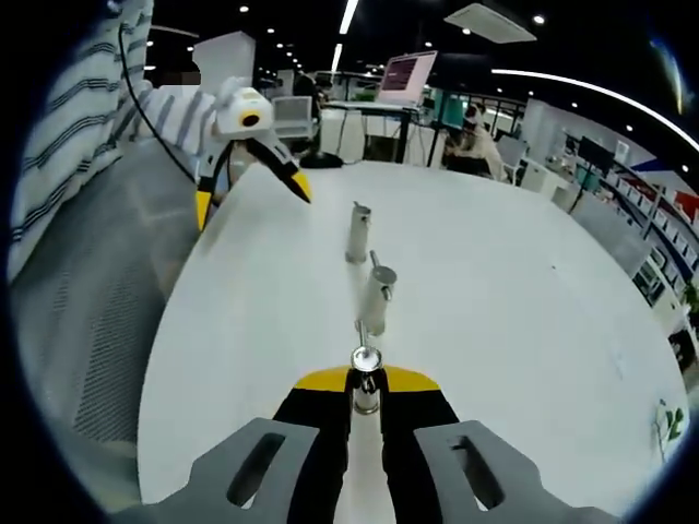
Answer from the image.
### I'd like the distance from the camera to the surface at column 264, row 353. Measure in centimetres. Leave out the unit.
16.9

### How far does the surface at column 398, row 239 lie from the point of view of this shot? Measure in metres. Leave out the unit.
0.319

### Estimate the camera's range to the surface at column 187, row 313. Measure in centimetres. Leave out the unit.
18.0

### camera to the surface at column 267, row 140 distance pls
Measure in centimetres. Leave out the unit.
27.9

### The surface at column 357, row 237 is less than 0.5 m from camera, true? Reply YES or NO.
YES

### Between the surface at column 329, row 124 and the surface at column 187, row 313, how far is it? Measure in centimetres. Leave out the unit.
207.9

